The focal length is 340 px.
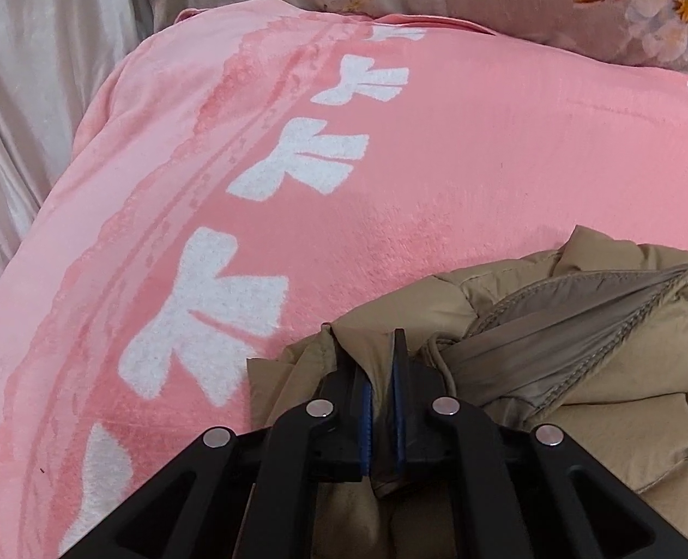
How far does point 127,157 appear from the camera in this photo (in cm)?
31.8

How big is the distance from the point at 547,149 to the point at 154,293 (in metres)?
0.319

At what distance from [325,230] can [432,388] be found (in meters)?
0.139

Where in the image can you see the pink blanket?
[435,163]

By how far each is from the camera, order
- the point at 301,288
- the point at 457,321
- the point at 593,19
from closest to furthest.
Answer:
the point at 457,321 < the point at 301,288 < the point at 593,19

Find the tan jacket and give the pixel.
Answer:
[653,392]

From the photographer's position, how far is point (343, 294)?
0.177 meters

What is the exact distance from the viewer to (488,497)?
0.046m

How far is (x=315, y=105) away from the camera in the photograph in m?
0.308

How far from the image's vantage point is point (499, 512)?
0.140 feet

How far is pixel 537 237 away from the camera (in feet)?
0.590

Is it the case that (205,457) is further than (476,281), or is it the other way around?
(476,281)

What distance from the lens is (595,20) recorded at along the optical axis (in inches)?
10.88

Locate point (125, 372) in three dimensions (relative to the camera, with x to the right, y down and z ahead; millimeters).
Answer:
(-132, 57, 164)

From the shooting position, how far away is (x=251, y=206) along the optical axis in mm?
229

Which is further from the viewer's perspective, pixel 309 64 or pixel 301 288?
pixel 309 64

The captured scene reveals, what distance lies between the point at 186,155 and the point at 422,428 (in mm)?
336

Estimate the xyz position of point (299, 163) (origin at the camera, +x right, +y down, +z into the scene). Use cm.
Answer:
(-3.6, -9.0, 25.1)

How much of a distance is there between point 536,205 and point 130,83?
0.513m
